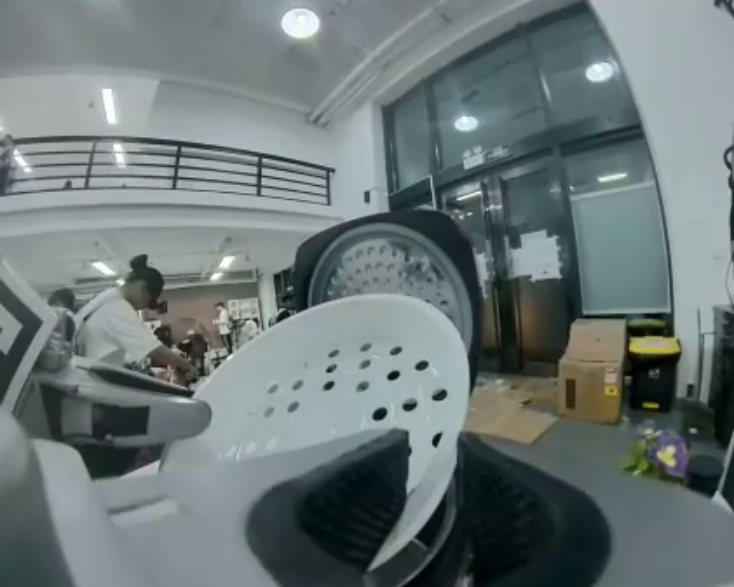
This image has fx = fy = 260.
[request] Determine whether the tray located at 330,378 or pixel 509,121 is closer to the camera.
1) the tray located at 330,378
2) pixel 509,121
[reply] 1)
[request] Compare the depth of pixel 621,241 and pixel 422,98. Which is farther?
1) pixel 422,98
2) pixel 621,241
[reply] 1)
[request] distance camera pixel 307,182
1) 8.24 m
2) 14.76 m
3) 26.43 m
4) 4.60 m
[reply] 4)
[request] camera to pixel 295,180 distance pls
1) 8.51 m
2) 16.25 m
3) 4.45 m
4) 2.33 m
[reply] 3)
[request] Where along the depth axis is pixel 480,145, counting from the camera?
1) 4.76 m
2) 2.85 m
[reply] 2)
[request] Estimate the distance from the camera to pixel 441,279.
1) 0.13 m
2) 0.27 m
[reply] 2)
